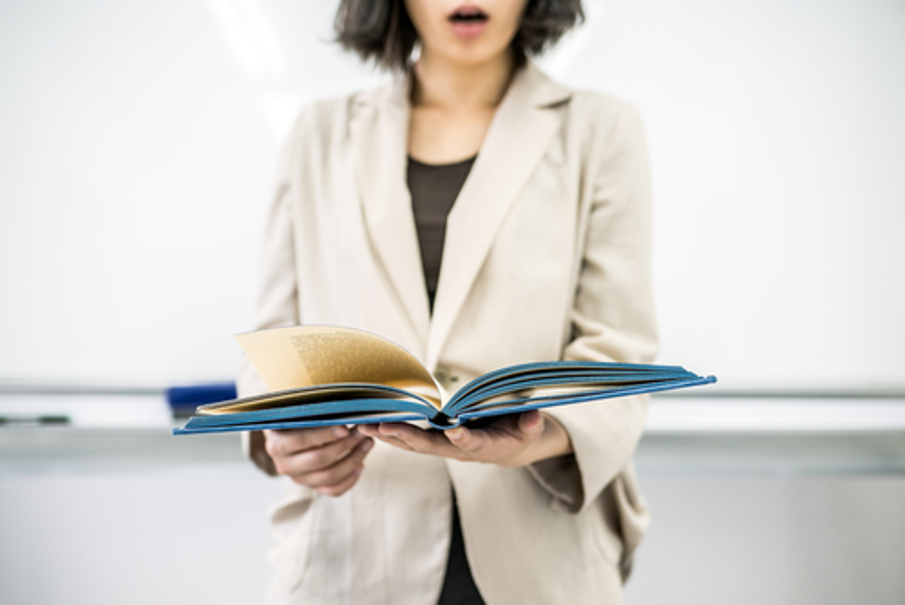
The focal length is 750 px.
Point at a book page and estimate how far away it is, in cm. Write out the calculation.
Pixel: (333, 359)
Edge pixels: (239, 343), (429, 374)
Apparent size = √((429 - 239)² + (374 - 343)²) = 193 px
Physical size ≈ 16.0 cm
Distance = focal length × physical size / apparent size = 750 × 16.0 / 193 = 62.2 cm
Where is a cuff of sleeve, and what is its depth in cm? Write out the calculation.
Pixel: (598, 444)
Edge pixels: (569, 509), (623, 397)
Apparent size = √((623 - 569)² + (509 - 397)²) = 124 px
Physical size ≈ 12.7 cm
Distance = focal length × physical size / apparent size = 750 × 12.7 / 124 = 76.8 cm
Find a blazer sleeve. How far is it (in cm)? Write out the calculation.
Pixel: (609, 316)
Edge pixels: (583, 508), (634, 109)
Apparent size = √((634 - 583)² + (508 - 109)²) = 402 px
Physical size ≈ 44.4 cm
Distance = focal length × physical size / apparent size = 750 × 44.4 / 402 = 82.8 cm
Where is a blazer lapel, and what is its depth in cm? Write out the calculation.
Pixel: (495, 191)
Edge pixels: (429, 368), (542, 75)
Apparent size = √((542 - 429)² + (368 - 75)²) = 314 px
Physical size ≈ 35.8 cm
Distance = focal length × physical size / apparent size = 750 × 35.8 / 314 = 85.5 cm
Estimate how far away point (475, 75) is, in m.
0.94
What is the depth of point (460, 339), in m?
0.81
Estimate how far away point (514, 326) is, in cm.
81.1
